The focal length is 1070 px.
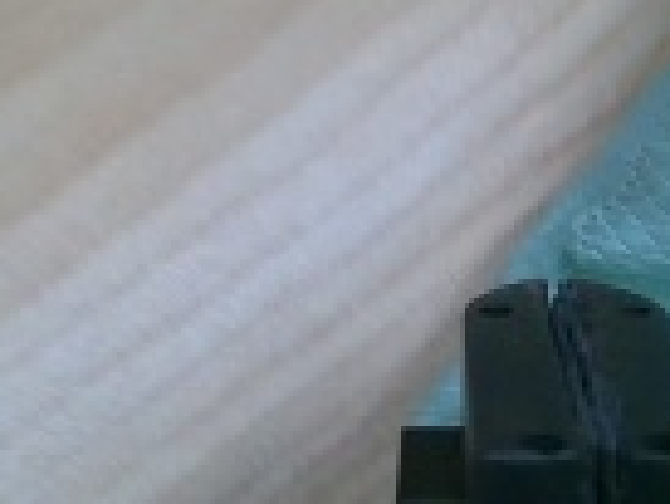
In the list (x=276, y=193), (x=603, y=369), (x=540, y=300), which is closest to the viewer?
(x=603, y=369)

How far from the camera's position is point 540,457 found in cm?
8.1

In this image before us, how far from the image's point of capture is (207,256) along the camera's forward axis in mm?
161

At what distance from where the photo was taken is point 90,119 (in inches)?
6.74

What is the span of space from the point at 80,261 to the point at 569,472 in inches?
3.85

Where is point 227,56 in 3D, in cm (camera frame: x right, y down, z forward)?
(-1.7, -3.2, 17.8)

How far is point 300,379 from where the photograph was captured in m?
0.152

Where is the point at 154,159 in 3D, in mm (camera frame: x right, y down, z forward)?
(-27, -14, 168)

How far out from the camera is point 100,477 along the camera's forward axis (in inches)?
5.71

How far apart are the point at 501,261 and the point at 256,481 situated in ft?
0.163

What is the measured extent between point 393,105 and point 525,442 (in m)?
0.099

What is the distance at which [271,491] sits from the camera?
14.5 centimetres

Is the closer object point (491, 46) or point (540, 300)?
point (540, 300)

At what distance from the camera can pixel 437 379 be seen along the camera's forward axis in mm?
153

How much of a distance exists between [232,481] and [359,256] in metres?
0.039

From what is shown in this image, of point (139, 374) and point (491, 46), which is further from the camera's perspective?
point (491, 46)

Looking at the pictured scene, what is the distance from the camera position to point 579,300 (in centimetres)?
11.6

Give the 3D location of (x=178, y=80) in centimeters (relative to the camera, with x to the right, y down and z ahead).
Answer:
(-2.4, -2.7, 17.5)

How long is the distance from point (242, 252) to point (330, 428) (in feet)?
0.100

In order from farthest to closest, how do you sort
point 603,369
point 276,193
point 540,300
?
point 276,193 → point 540,300 → point 603,369

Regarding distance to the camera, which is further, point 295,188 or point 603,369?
point 295,188

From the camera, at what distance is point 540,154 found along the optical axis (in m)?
0.171

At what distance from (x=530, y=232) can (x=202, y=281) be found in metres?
0.050
